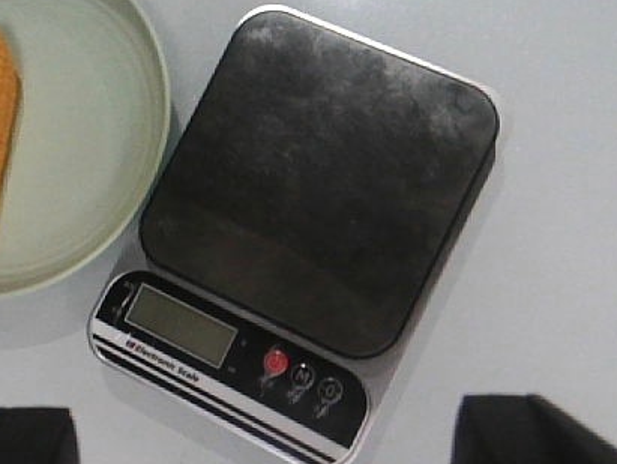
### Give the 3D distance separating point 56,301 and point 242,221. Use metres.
0.118

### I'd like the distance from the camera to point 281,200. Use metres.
0.351

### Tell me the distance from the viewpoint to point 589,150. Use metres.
0.386

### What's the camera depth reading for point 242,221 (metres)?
0.350

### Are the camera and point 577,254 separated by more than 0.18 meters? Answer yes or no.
yes

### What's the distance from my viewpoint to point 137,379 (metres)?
0.356

